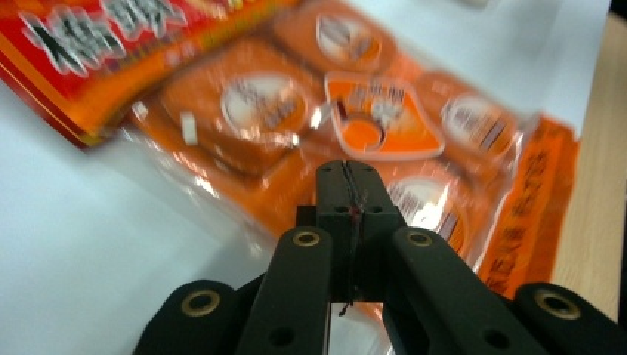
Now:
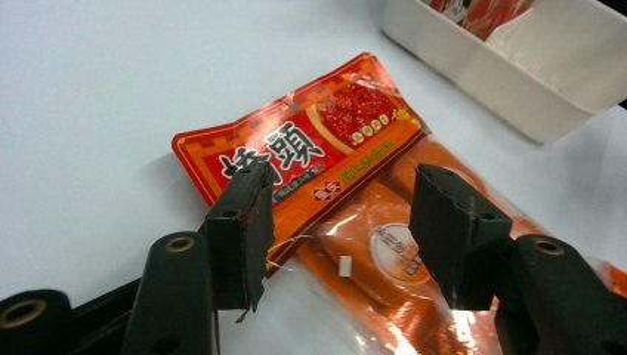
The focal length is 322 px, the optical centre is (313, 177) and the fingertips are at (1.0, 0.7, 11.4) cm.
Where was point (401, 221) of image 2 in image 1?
[271, 71]
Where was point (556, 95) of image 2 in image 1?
out of view
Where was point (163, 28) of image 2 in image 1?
out of view
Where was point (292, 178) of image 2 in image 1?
[139, 50]
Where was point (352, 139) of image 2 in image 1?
[227, 5]
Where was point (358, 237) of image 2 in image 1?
[209, 96]
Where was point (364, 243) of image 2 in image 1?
[215, 102]
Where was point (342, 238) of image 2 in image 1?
[188, 100]
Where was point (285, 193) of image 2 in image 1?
[128, 66]
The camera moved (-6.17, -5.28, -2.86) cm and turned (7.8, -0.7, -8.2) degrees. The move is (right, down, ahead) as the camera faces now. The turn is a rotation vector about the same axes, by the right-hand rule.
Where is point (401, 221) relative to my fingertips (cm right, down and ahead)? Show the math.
In image 1: (271, 71)
Lens distortion: small
Corrected for the turn = (271, 71) rotated by (-7.8, 0.7, 8.2) degrees = (288, 113)
Parallax in x = 288 - 401 = -113 px
Pixels from centre = 288 - 313 = -25 px
Depth = (focal length × move right - pixels from centre × move ahead) / parallax = (322 × (-6.17) - (-25) × (-2.86)) / (-113) = (-1986.74 - 71.5) / (-113) = -2058.24 / (-113) = 18.2 cm
Right of the camera = (x - centre x) × depth / focal length = (401 - 313) × 18.2 / 322 = 5.0 cm
Down from the camera = (y - centre y) × depth / focal length = (221 - 177) × 18.2 / 322 = 2.5 cm
Offset = (right, down, depth) - fingertips = (5.0, 2.5, 18.2) - (1.0, 0.7, 11.4) = (4.0, 1.8, 6.8) cm
Is that point where the fingertips would close? no
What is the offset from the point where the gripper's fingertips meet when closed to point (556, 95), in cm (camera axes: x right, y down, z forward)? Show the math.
In image 1: out of view, so can't triangulate
Depth by eye ≈ 26.5 cm
Right of the camera ≈ 20.2 cm
Down from the camera ≈ -6.9 cm
Offset = (right, down, depth) - fingertips = (20.2, -6.9, 26.5) - (1.0, 0.7, 11.4) = (19.2, -7.6, 15.1) cm
Is that point where the fingertips would close? no
